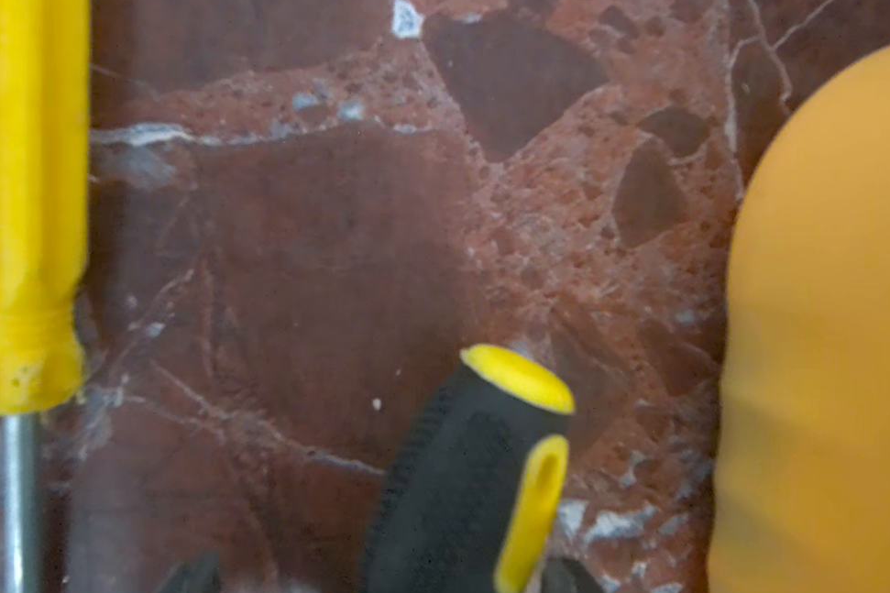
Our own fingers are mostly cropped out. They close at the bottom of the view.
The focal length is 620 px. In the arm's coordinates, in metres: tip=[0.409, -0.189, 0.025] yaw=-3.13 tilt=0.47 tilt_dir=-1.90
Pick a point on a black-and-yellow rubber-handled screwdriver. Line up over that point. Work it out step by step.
Black-and-yellow rubber-handled screwdriver: at (475, 481)
Going straight down, the gripper lands at: (375, 592)
Offset right in the picture ~ 0.012 m
Offset up in the picture ~ 0.020 m
Picture right, in the arm's axes = (cos(yaw), sin(yaw)) = (cos(-3.13), sin(-3.13)) = (-1.000, -0.012)
Picture up, in the arm's axes = (-sin(yaw), cos(yaw)) = (0.012, -1.000)
Move = offset right * picture right + offset up * picture up = 0.012 * (-1.000, -0.012) + 0.020 * (0.012, -1.000) = (-0.012, -0.020) m
New position = tip + move = (0.409, -0.189) + (-0.012, -0.020) = (0.397, -0.209) m
Length of the move = sqrt((-0.012)**2 + (-0.020)**2) = 0.023 m
Lined up already (within 0.02 m)? 0.023 >= 0.02, so no
